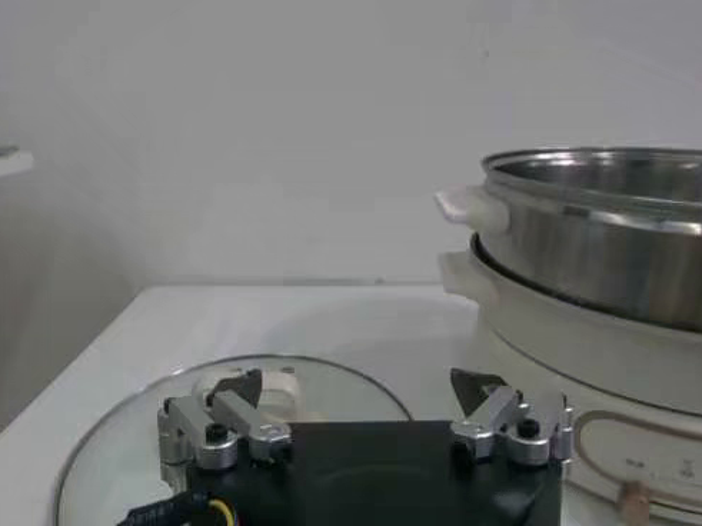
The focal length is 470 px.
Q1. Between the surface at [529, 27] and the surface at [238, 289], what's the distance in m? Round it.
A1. 0.53 m

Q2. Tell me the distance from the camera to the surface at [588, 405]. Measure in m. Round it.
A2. 0.31 m

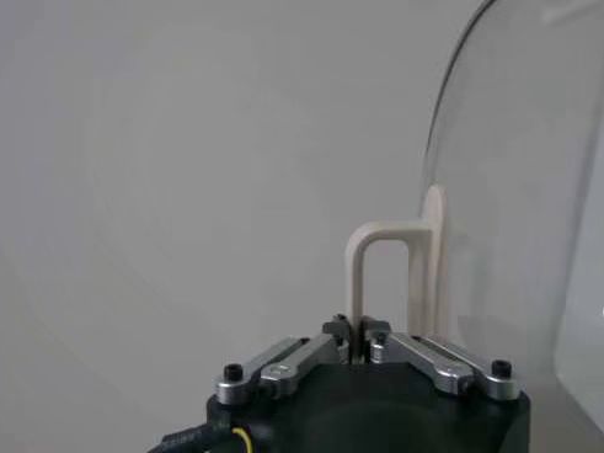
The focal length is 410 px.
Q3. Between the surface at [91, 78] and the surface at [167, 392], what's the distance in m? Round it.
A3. 0.49 m

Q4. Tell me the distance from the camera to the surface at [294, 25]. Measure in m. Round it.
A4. 0.54 m

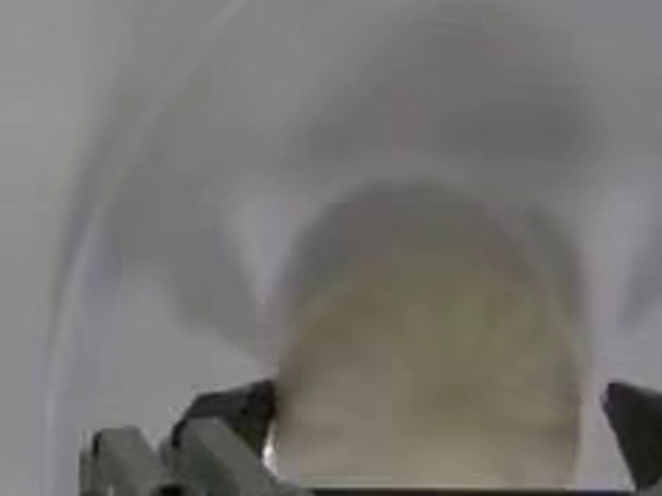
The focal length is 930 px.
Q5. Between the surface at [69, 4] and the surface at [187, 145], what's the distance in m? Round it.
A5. 0.06 m

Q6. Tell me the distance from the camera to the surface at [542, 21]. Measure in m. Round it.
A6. 0.23 m

